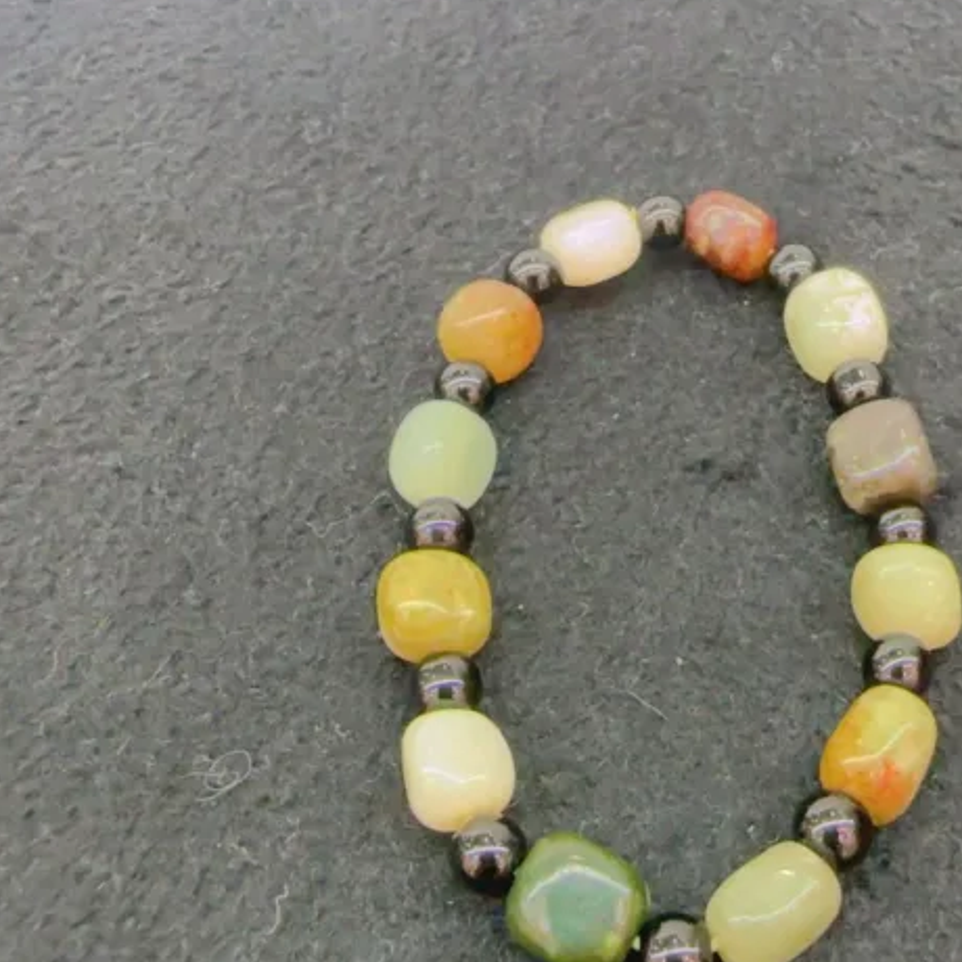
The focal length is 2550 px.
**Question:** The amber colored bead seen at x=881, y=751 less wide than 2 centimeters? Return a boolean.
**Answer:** True

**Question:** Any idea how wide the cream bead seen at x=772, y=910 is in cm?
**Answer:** 0.9 centimeters.

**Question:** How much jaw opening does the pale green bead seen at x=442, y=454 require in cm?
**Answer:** 1.0 centimeters.

